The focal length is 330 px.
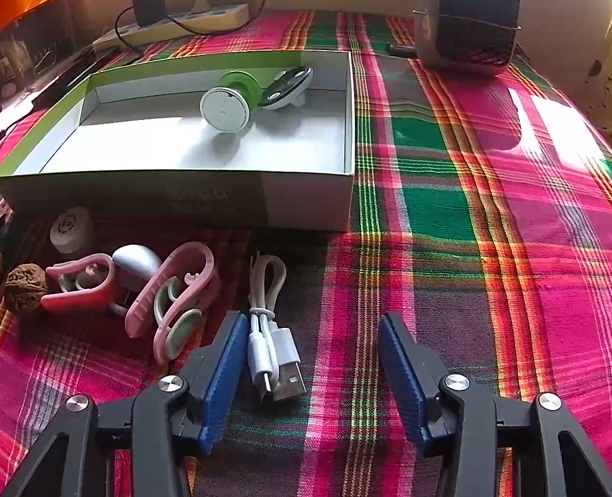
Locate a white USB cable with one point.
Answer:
[270, 323]

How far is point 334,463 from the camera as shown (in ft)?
0.315

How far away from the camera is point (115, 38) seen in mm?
368

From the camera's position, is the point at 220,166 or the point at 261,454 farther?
the point at 220,166

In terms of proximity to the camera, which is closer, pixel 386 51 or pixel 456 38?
pixel 456 38

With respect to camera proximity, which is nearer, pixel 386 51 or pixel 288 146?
pixel 288 146

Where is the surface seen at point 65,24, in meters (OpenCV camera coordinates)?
(-0.480, -0.438, 0.400)

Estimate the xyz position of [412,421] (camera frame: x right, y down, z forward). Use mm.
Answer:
(28, 45, 74)

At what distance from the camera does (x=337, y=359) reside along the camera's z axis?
0.120 metres

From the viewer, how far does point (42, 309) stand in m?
0.122

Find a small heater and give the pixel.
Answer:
(472, 10)

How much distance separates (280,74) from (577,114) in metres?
0.339

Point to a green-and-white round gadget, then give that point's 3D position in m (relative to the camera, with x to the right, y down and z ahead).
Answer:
(230,106), at (-0.048, -0.089, 0.190)

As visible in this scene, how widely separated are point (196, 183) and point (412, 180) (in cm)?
11.7

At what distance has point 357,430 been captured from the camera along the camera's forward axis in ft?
0.337

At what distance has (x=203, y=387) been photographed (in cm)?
7.6

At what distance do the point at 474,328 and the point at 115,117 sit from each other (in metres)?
0.301

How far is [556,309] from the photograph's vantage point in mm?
126

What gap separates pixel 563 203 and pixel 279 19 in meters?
0.442

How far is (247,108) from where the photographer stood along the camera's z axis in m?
0.190
